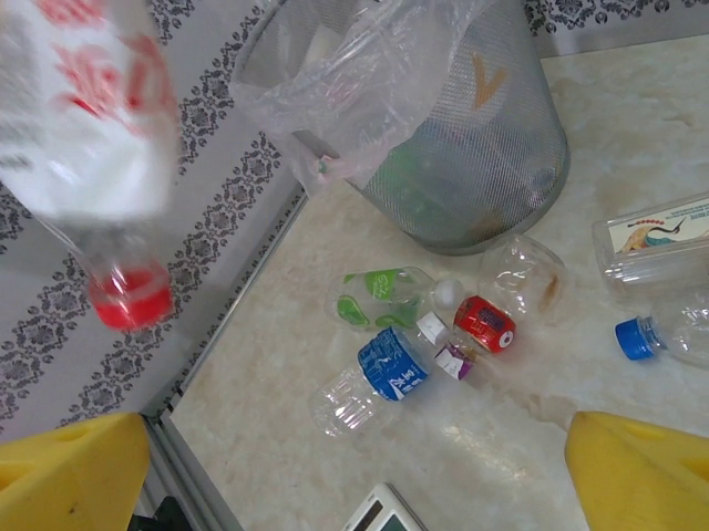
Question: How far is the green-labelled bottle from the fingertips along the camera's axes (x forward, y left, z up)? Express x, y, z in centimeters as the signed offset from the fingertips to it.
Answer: (36.9, -3.5, 0.7)

